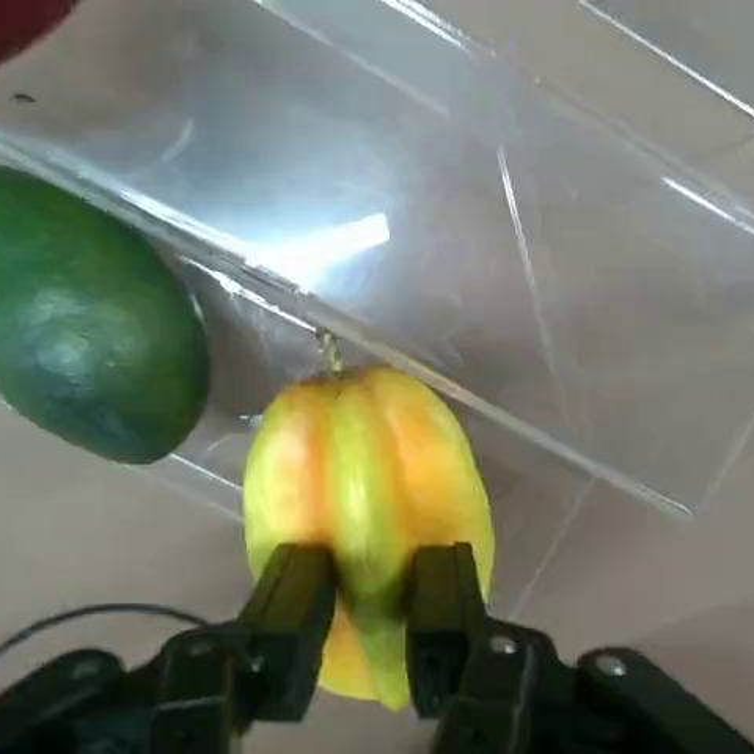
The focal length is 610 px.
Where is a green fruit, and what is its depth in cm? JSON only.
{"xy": [71, 314], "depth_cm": 15.1}
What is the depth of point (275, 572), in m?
0.14
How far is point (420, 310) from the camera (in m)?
0.24
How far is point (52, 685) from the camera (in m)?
0.09
